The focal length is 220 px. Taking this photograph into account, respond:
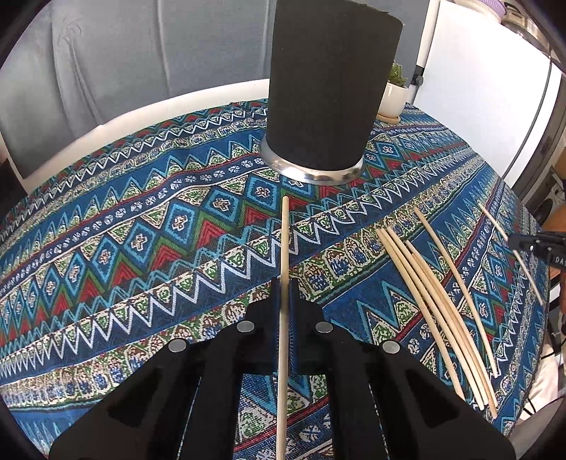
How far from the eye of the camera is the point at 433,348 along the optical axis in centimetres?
11.0

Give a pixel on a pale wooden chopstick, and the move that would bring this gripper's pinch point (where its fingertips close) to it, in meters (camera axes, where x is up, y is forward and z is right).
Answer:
[283, 248], offset (0.024, 0.008, 0.001)

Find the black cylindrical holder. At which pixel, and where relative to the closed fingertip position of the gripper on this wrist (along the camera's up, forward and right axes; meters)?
(329, 88), offset (0.138, 0.001, 0.035)

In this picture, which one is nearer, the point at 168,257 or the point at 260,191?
the point at 168,257

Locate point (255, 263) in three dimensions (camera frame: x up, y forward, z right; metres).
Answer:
(-0.022, 0.142, -0.018)

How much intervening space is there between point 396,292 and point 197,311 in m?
0.134

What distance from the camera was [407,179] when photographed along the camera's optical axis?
8.57 inches

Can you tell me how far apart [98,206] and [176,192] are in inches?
3.67

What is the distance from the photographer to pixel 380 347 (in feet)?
0.214

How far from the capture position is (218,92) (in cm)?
35.9

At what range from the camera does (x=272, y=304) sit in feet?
0.315

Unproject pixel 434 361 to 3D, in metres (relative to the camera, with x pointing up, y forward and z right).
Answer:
(-0.092, 0.104, 0.107)

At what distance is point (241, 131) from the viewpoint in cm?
24.1

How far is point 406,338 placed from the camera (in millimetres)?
115

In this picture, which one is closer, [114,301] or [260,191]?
[114,301]

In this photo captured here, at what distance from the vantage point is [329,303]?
130mm

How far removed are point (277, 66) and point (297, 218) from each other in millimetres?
127

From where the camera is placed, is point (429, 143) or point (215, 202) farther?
point (429, 143)

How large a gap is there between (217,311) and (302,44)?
0.610 feet
